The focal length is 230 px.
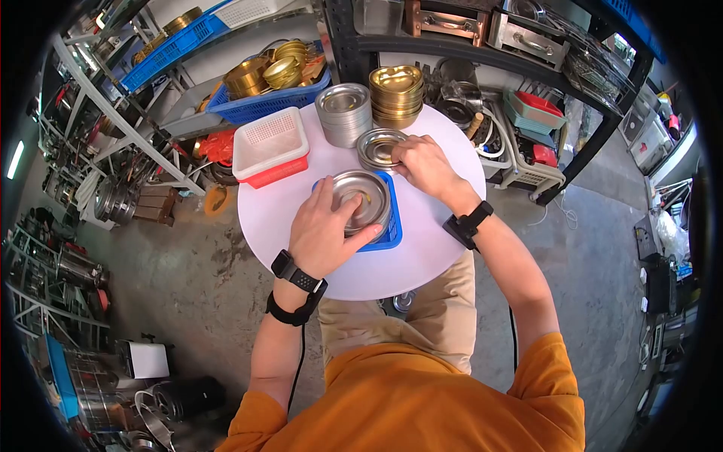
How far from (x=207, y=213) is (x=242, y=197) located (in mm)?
1167

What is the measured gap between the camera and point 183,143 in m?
1.168

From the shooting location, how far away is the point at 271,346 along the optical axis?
0.967 feet

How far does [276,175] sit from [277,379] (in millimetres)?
405

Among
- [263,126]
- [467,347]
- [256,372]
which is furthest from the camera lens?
[263,126]

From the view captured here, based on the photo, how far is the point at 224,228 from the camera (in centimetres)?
133.4

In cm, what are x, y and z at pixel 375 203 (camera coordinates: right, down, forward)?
(3.2, -3.6, 37.1)

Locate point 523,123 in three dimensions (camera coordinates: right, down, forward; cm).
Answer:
(76.9, -47.1, 77.5)

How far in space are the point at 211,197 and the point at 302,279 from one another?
149.8 cm

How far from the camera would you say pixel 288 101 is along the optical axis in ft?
2.479

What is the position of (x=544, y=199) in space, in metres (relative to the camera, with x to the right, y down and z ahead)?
(1.173, -0.163, 1.072)

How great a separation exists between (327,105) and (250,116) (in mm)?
574

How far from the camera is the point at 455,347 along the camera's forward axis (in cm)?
45.3

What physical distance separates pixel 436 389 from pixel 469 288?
1.118 feet

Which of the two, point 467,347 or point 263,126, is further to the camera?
point 263,126

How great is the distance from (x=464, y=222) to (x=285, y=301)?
287mm

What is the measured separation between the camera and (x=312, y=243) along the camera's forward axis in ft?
0.972

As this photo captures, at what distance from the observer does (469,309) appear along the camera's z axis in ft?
1.592

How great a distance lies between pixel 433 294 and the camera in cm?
56.2

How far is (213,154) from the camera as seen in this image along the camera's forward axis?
1206 millimetres

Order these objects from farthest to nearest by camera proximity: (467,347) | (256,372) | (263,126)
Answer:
(263,126), (467,347), (256,372)
